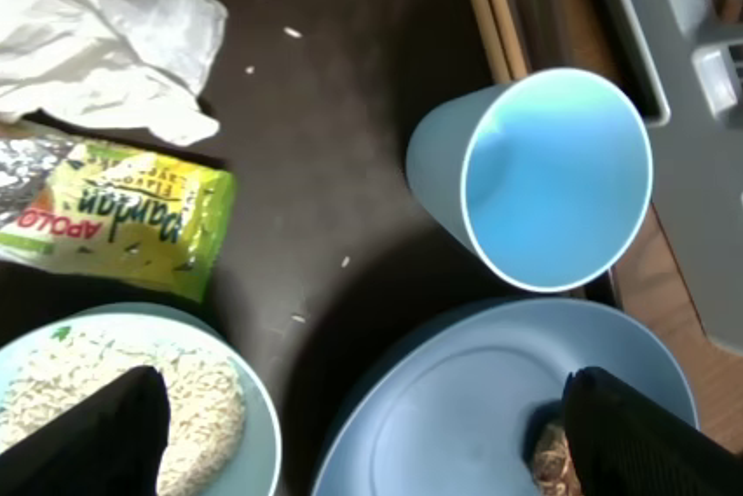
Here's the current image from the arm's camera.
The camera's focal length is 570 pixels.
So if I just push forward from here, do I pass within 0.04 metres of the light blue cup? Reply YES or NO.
NO

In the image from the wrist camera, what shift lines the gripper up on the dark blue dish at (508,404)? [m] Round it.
0.07 to the right / 0.16 down

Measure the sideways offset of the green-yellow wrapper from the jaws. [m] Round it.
0.12 to the left

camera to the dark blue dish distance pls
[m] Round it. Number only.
0.30

